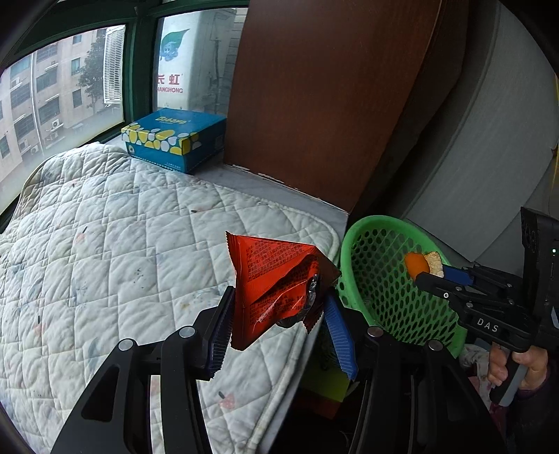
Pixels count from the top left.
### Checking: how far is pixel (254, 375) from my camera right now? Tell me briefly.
Depth: 0.196 m.

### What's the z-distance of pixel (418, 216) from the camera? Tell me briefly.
Estimated at 0.581 m.

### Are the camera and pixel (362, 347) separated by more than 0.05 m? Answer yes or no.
Yes

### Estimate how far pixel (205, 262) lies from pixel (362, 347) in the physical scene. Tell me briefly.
That's roughly 0.249 m.

